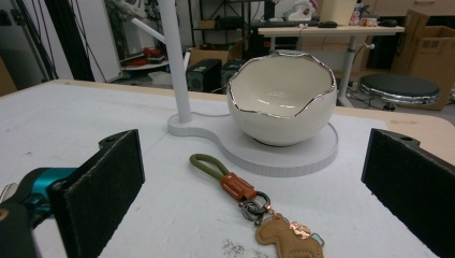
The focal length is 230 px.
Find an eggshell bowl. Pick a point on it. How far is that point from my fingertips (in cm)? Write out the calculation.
Where the fingertips would meet: at (245, 142), depth ≈ 11.2 cm
Eggshell bowl: at (281, 87), depth ≈ 34.4 cm
Ahead = object depth - fingertip depth = 34.4 - 11.2 = 23.2 cm
Right of the fingertips ≈ 7.1 cm
Down from the fingertips ≈ -6.7 cm
Distance = sqrt(ahead^2 + right^2 + down^2) = sqrt(23.2^2 + 7.1^2 + (-6.7)^2) = 25.2 cm
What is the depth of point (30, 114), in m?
0.456
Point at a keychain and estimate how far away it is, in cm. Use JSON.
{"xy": [298, 243], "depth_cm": 19.6}
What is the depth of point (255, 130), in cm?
27.8
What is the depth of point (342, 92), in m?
1.846
